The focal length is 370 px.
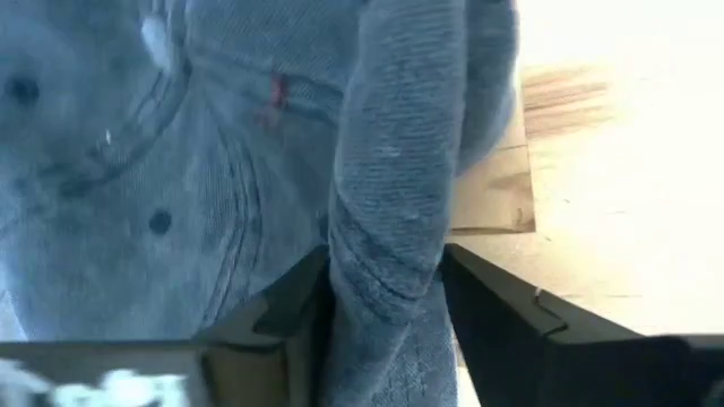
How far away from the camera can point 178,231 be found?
5.20 inches

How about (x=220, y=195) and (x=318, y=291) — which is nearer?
(x=318, y=291)

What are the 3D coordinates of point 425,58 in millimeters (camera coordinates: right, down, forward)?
(15, -33, 84)

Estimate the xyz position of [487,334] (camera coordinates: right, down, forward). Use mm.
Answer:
(27, 28, 78)

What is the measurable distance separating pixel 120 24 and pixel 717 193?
0.608 feet

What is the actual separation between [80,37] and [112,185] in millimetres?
55

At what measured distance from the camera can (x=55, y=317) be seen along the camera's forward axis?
0.147 metres

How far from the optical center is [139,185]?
136 millimetres

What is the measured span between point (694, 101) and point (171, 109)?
15.0cm

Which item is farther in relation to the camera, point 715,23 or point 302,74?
point 302,74

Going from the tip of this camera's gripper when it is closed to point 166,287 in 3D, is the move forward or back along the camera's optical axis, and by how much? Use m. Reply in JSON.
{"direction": "forward", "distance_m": 0.026}

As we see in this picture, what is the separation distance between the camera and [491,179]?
0.344 feet

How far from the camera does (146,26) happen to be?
0.416ft

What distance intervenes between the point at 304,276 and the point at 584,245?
75 mm

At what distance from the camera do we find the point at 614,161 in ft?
0.300

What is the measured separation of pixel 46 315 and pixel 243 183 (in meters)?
0.106

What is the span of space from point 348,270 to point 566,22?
3.17 inches

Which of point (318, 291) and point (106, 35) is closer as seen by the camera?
point (318, 291)

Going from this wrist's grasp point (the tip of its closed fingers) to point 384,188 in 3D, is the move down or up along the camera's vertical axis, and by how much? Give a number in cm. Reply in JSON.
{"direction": "up", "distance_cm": 2.2}

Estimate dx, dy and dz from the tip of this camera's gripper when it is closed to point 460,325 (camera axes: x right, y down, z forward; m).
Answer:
(0.015, 0.012, -0.017)

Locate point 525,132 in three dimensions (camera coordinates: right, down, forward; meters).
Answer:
(0.045, -0.019, 0.098)

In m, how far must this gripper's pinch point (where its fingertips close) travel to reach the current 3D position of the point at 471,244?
0.024

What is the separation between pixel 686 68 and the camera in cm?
8.2

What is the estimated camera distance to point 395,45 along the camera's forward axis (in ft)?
0.278

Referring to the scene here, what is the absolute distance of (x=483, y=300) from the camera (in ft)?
0.259
